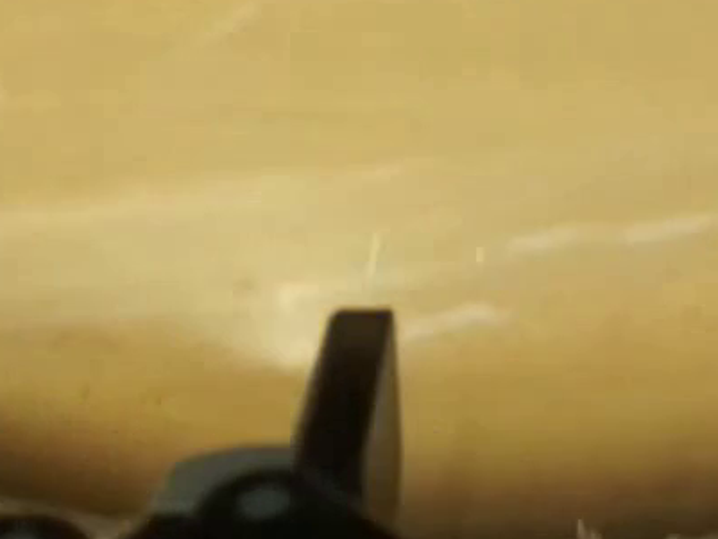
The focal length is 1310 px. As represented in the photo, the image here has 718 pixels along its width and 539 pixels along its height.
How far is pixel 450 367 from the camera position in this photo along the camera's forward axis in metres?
0.403

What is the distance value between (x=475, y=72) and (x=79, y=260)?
127mm

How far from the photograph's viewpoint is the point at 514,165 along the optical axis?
1.216ft

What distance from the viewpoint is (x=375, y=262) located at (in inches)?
15.30

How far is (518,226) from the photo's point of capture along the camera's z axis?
1.245ft

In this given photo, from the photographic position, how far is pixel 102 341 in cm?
40.8

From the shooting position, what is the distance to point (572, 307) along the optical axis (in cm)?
39.0

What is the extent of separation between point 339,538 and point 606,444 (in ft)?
1.042

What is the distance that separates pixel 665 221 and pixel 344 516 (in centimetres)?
28.2

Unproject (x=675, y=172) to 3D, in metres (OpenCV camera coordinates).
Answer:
(0.091, -0.028, 0.368)

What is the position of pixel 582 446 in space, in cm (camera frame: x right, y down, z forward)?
(7.2, 5.7, 41.3)

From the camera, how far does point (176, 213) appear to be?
0.386m

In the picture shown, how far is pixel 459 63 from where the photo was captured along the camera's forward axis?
35.8 centimetres

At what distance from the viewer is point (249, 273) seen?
1.289 feet

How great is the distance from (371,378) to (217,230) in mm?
254

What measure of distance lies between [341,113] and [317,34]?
0.075 feet

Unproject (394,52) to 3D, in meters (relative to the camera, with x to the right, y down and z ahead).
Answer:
(0.010, -0.058, 0.359)

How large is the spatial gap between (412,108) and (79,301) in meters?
0.116
